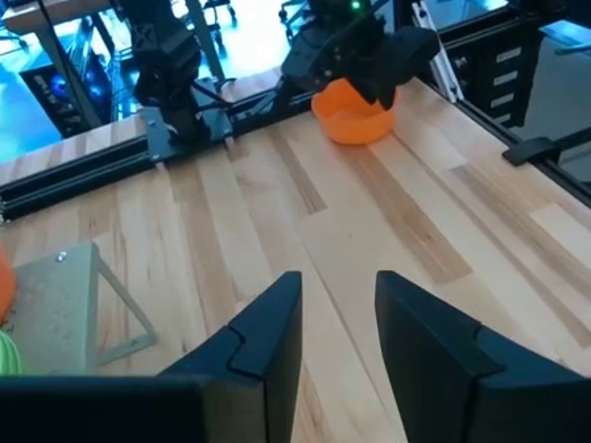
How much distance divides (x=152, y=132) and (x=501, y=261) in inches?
20.56

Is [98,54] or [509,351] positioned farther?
[98,54]

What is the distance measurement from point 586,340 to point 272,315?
35.3cm

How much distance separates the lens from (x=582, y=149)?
1643mm

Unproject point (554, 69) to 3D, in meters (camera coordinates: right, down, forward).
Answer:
(1.279, -0.752, 2.063)

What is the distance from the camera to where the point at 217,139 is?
0.613 metres

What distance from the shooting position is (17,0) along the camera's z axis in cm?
158.2

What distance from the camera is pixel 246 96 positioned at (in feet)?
2.222

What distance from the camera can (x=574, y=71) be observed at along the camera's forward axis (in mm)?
2019

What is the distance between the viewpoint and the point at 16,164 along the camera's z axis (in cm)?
72.0

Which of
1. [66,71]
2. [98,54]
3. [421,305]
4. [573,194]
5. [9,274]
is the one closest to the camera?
[421,305]

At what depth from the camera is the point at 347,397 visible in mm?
342

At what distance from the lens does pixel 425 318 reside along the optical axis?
78 millimetres

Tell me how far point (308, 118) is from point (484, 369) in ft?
1.991

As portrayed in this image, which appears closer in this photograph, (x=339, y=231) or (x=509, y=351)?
(x=509, y=351)

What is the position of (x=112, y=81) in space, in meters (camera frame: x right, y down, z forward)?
(-1.162, -0.895, 2.719)

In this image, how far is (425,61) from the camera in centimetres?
40.6

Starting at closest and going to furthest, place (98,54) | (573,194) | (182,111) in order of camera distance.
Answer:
(573,194)
(182,111)
(98,54)

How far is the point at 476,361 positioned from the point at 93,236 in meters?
0.568

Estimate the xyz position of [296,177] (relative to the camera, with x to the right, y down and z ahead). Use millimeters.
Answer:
(1, -57, 549)

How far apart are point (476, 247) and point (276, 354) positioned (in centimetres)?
39.3

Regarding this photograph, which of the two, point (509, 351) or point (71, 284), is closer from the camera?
point (509, 351)

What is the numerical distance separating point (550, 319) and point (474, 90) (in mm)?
482
